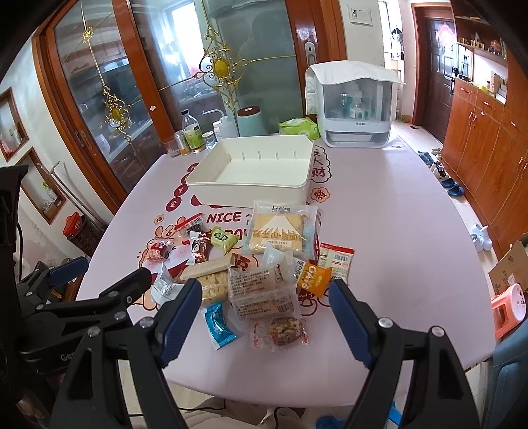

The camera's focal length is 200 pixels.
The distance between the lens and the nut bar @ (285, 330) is 279 mm.
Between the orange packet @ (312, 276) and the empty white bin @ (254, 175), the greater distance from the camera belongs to the empty white bin.
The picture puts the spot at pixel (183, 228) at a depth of 491 mm.
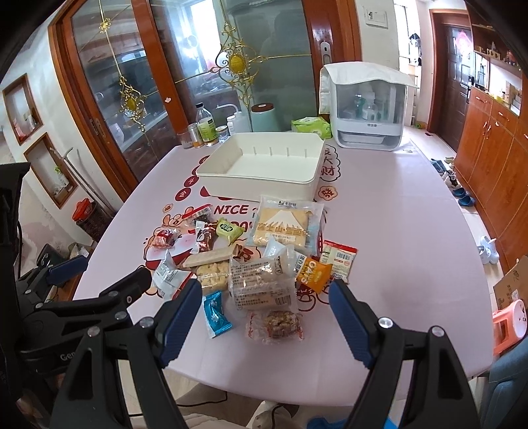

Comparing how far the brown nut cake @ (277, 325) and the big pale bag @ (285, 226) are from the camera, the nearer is the brown nut cake.
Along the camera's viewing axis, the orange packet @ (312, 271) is 306 mm out.
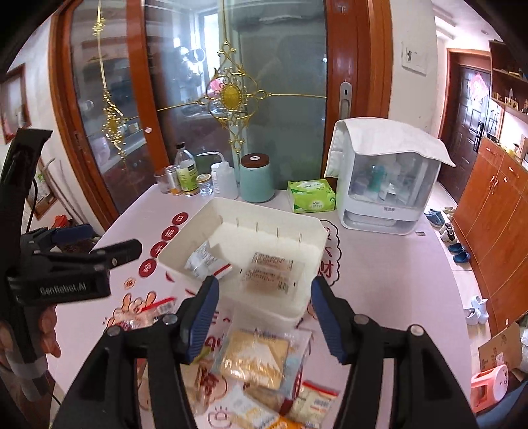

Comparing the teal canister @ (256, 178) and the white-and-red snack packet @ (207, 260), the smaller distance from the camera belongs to the white-and-red snack packet.
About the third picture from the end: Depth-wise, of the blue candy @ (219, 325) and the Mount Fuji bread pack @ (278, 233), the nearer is the blue candy.
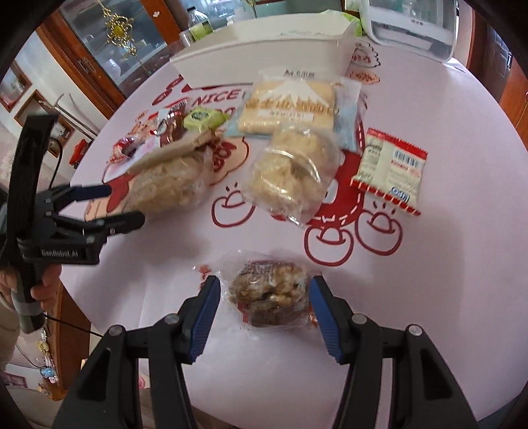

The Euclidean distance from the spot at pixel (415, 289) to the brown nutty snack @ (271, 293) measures 113 mm.
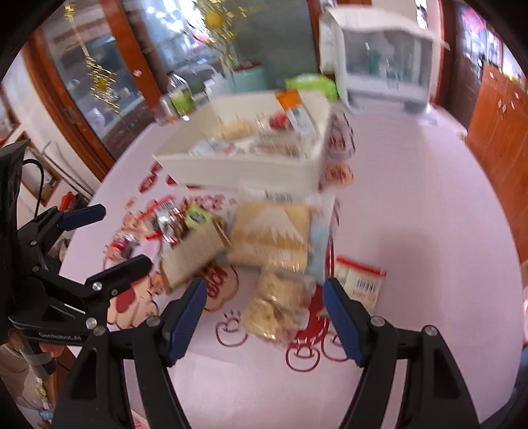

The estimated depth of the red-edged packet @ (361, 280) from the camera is 214 mm.
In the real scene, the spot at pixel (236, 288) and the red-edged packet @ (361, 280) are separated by 158 mm, point to point.
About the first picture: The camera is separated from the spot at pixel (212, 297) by 339 mm.
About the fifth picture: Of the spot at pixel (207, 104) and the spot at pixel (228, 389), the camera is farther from the spot at pixel (207, 104).
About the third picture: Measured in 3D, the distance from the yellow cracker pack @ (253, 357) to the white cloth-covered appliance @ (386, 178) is 483 mm.
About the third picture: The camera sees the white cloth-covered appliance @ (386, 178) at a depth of 422 mm.
